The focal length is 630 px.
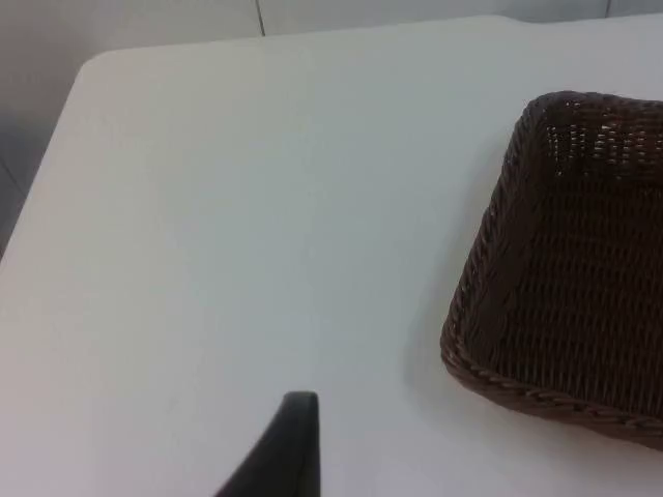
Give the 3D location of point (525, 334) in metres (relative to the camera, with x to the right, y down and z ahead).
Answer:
(0.134, 0.053, 0.450)

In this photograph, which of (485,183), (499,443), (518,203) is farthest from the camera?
(485,183)

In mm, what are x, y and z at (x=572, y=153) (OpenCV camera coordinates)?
(200, -90, 540)

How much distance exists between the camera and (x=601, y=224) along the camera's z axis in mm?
508

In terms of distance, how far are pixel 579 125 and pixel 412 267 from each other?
0.603 feet

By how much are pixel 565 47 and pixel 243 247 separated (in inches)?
16.25

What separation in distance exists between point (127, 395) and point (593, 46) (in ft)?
1.876

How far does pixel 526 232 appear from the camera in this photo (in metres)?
0.493

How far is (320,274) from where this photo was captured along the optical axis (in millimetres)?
507

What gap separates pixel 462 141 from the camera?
59.6 cm

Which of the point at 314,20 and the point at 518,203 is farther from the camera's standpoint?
the point at 314,20

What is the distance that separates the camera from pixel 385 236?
527 millimetres

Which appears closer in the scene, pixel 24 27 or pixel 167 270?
pixel 167 270

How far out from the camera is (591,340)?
442 millimetres

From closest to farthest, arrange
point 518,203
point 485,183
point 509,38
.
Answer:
1. point 518,203
2. point 485,183
3. point 509,38

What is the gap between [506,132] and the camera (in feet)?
1.965

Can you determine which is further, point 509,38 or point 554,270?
point 509,38

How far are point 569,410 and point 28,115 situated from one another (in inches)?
29.12

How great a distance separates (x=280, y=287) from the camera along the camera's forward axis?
1.647 ft

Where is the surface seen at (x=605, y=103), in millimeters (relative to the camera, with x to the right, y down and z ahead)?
(216, -126, 514)

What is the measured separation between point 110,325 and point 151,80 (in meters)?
0.328

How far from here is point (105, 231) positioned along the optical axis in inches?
21.99

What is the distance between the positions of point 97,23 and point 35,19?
6.7cm
